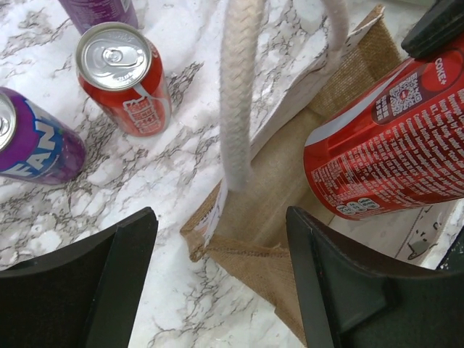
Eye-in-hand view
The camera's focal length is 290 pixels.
Please report the distance between the fingertips and the purple can at (85, 14). I need it in cm. Round it. -> ~24 cm.
how far r the fingers from the canvas bag at (237, 228)
I need it in cm. Round it. -> ~17 cm.
Could you estimate how far the red beverage can at (388, 154) is from the camera, in cm? Round it. -> ~12 cm.
gripper to the red beverage can at (388, 154): go left or go right? -> Right.
